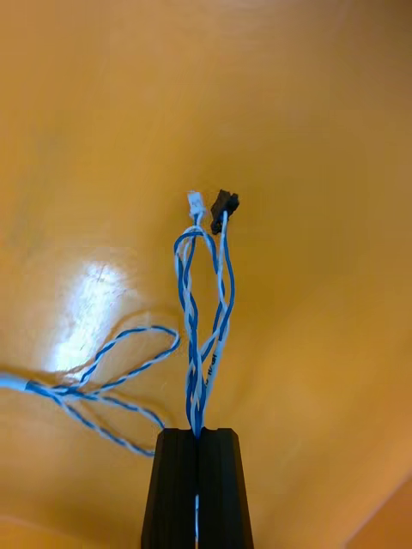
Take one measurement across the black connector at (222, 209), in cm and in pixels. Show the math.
Real span: about 1.5 cm
Edge pixels: (212, 232), (231, 193)
Span in pixels = sqrt((231 - 212)^2 + (232 - 193)^2) = 43 px
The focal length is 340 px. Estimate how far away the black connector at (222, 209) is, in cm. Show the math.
Distance from the camera = focal length * real span / span in pixels = 340 * 1.5 / 43 = 11.9 cm
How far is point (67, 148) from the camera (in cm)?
11.7
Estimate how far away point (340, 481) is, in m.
0.166
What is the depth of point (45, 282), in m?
0.134
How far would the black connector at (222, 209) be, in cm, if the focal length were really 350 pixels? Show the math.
Distance from the camera = focal length * real span / span in pixels = 350 * 1.5 / 43 = 12.2 cm
